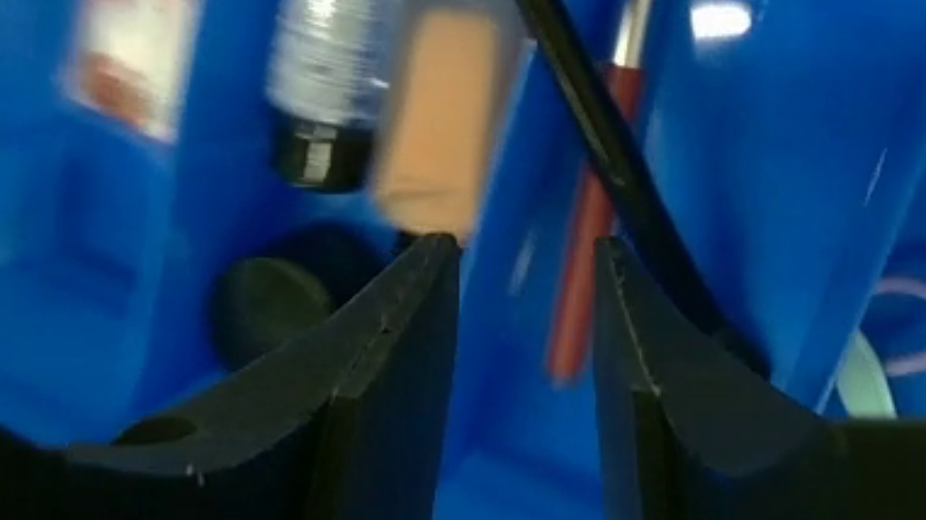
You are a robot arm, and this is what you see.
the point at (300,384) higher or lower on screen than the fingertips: lower
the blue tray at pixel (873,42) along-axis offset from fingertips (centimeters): 8.7
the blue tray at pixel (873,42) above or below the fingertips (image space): above
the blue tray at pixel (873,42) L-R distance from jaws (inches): right by 3.3
